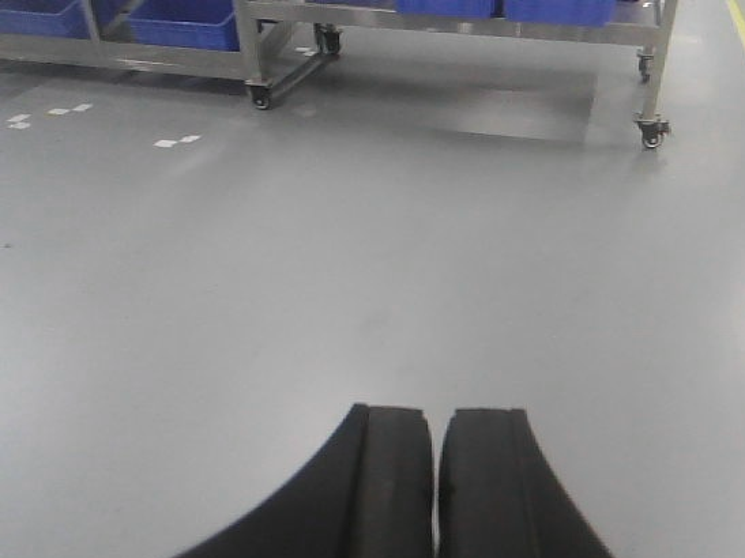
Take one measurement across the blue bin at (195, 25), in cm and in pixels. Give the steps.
Actual span ≈ 38.0 cm
Edges: (130, 25), (234, 25)
Span in pixels = 234 − 130 = 104 px
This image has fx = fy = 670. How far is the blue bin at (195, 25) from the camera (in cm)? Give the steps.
Distance from the camera = focal length × actual span / span in pixels = 670 × 38.0 / 104 = 244.8 cm
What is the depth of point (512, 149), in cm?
220.6
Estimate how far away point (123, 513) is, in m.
1.141
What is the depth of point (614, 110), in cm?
242.6
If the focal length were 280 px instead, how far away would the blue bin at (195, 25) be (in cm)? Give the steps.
Distance from the camera = focal length × actual span / span in pixels = 280 × 38.0 / 104 = 102.3 cm
